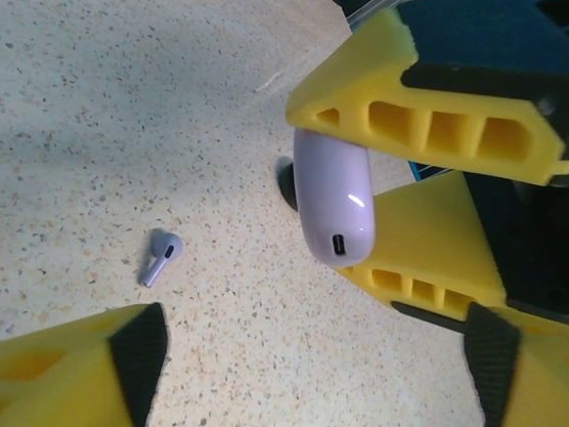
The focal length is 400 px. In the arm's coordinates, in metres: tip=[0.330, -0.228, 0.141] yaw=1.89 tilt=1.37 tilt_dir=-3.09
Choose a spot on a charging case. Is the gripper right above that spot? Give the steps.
Charging case: at (334, 205)
Going straight down, the gripper lands at: (48, 413)
Gap right in the picture: about -0.007 m, ignoring height (the point only appears right of the landing spot because of the viewpoint)
Gap up in the picture: about 0.026 m
Picture right, in the arm's axes = (cos(yaw), sin(yaw)) = (cos(1.89), sin(1.89)) = (-0.314, 0.949)
Picture up, in the arm's axes = (-sin(yaw), cos(yaw)) = (-0.949, -0.314)
Move = gap right * picture right + gap up * picture up = -0.007 * (-0.314, 0.949) + 0.026 * (-0.949, -0.314) = (-0.022, -0.015) m
Goal = tip + move = (0.330, -0.228) + (-0.022, -0.015) = (0.308, -0.243) m
Distance to move = sqrt((-0.022)^2 + (-0.015)^2) = 0.027 m
Lined up (within 0.02 m)? 0.027 >= 0.02, so no
